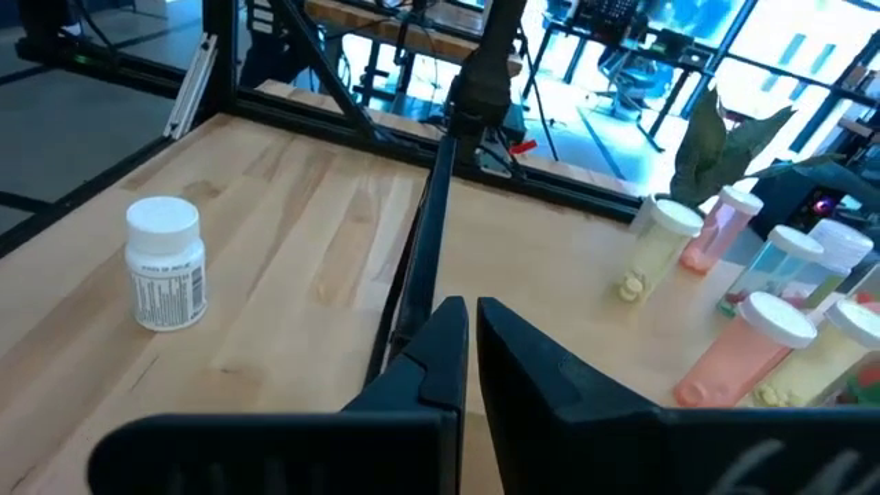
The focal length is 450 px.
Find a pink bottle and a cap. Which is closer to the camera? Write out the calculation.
Pink bottle: pixel (737, 206), depth ≈ 29.1 cm
Cap: pixel (772, 315), depth ≈ 17.6 cm
Depths: 17.6 < 29.1
Answer: cap
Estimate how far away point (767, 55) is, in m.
3.651
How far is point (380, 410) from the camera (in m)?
0.058
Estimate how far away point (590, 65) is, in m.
4.058
